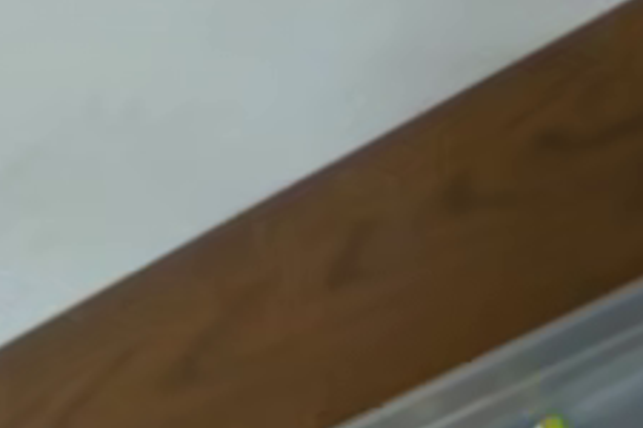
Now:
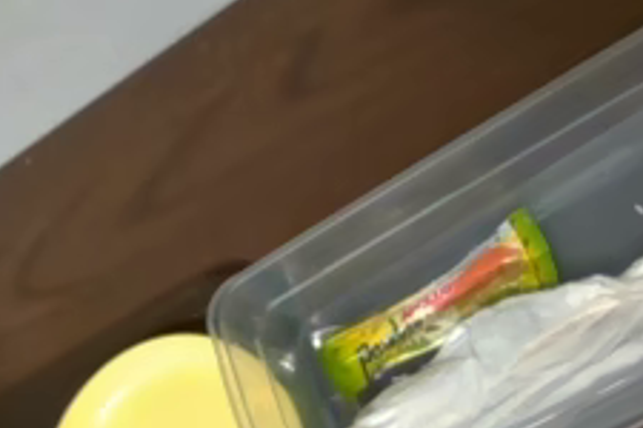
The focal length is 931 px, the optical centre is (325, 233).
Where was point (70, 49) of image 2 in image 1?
[133, 218]
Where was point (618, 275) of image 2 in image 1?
out of view
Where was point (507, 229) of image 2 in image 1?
out of view
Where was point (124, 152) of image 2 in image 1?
[172, 318]
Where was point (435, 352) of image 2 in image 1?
out of view
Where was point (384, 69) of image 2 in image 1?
[429, 266]
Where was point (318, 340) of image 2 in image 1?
out of view
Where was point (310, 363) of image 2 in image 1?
out of view
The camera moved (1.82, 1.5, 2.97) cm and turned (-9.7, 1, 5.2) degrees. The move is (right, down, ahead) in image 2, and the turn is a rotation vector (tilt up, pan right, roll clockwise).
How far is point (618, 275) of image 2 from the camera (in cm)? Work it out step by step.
Match in image 1: out of view, so can't triangulate
Depth ≈ 46.5 cm
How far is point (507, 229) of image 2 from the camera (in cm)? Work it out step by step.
Match in image 1: out of view, so can't triangulate
Depth ≈ 48.6 cm
